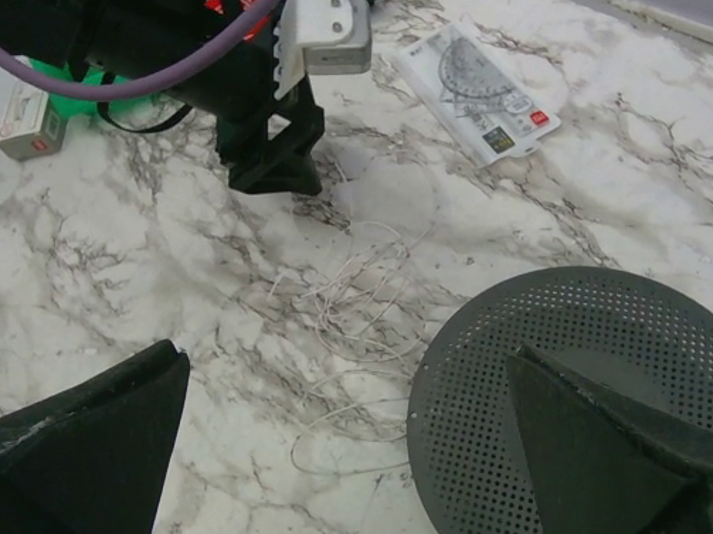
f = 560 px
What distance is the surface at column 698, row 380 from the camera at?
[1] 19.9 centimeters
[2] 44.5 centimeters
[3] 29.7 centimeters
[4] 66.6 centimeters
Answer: 3
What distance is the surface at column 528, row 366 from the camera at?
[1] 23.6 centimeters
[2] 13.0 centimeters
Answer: 2
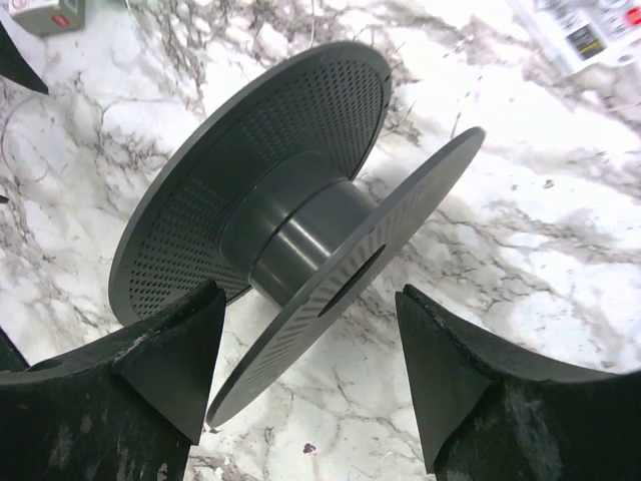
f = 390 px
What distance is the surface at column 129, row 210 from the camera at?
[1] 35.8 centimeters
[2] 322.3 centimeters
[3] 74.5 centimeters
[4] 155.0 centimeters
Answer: 1
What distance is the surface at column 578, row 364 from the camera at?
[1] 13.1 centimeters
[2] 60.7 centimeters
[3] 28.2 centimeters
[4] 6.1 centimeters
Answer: 3
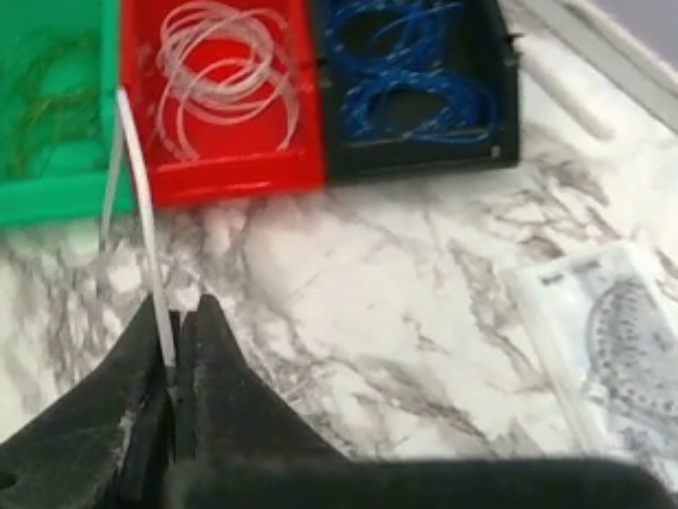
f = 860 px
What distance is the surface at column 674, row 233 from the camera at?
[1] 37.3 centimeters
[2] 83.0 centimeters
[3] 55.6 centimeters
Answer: 3
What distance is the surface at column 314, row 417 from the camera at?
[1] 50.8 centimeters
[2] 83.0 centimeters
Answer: 1
